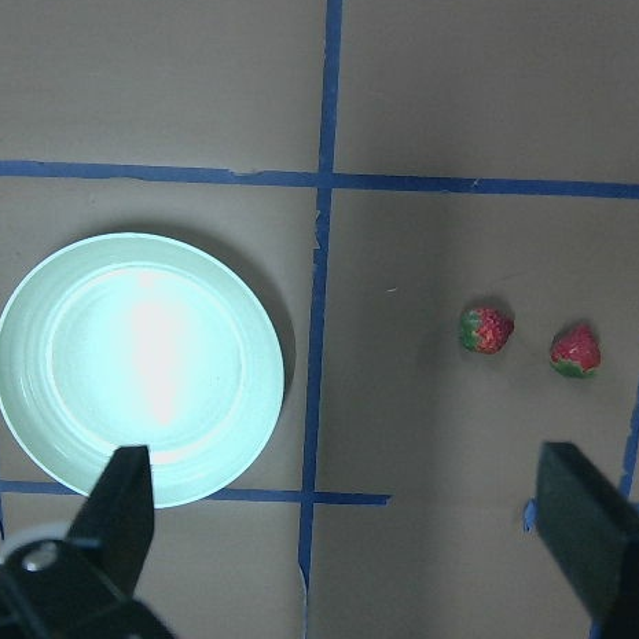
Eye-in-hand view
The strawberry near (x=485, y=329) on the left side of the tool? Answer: No.
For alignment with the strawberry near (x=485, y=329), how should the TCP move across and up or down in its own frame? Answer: Right by 10.7 centimeters, down by 3.1 centimeters.
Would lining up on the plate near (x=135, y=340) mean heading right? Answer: No.
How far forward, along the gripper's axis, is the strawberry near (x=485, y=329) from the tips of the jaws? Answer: 26.7 centimeters.
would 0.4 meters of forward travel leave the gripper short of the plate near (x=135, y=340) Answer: No.
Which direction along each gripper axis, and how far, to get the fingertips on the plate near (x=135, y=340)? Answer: Left by 13.0 centimeters, down by 4.5 centimeters, forward by 28.4 centimeters.
